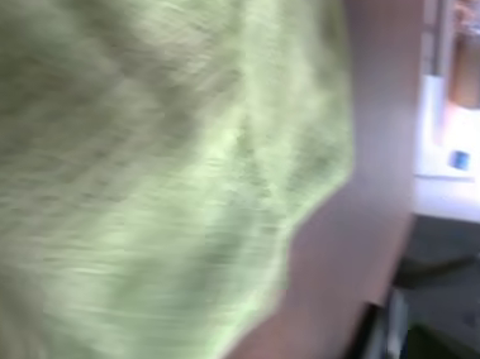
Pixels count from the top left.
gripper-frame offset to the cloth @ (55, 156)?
The move is 40 mm to the left, 33 mm up and 31 mm forward.
